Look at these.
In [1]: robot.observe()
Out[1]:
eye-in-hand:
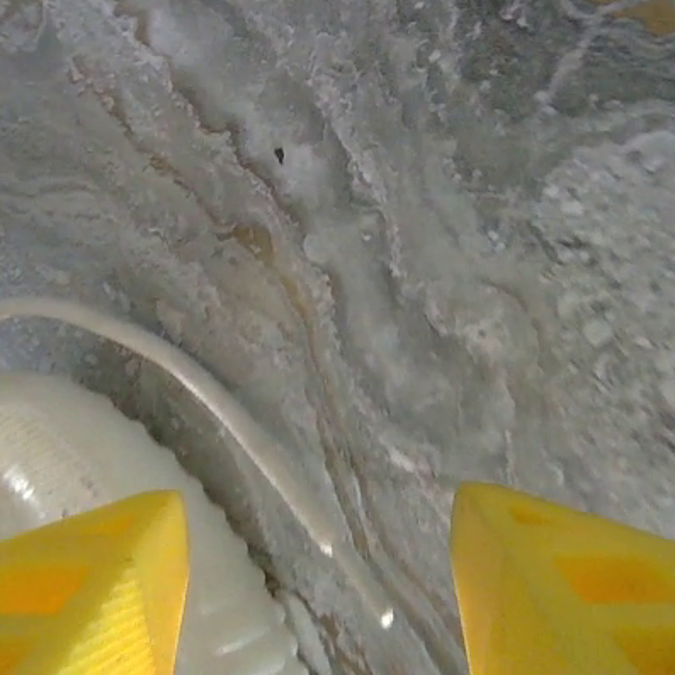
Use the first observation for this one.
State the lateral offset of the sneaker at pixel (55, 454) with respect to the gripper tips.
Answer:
5.7 centimeters to the left.
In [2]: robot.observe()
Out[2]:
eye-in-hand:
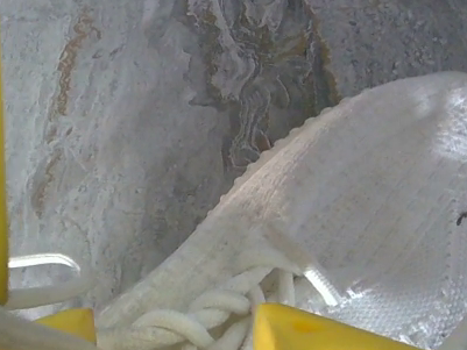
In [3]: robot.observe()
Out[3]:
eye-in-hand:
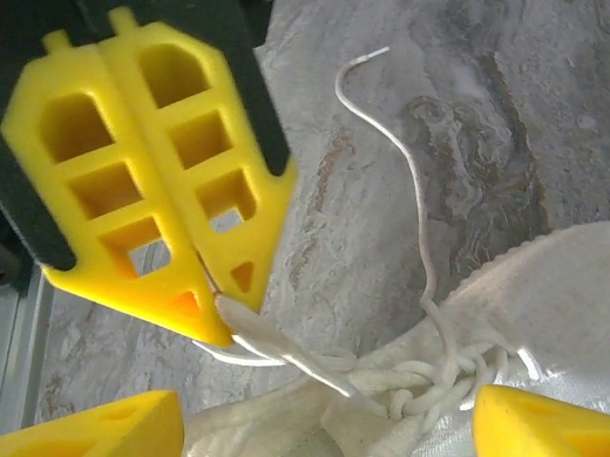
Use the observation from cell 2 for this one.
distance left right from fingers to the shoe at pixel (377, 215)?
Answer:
6.8 centimeters to the right.
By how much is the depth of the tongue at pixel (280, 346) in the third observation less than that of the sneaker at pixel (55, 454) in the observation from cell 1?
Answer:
4.2 centimeters.
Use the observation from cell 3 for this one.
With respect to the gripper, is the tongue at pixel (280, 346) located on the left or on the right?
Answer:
Left.
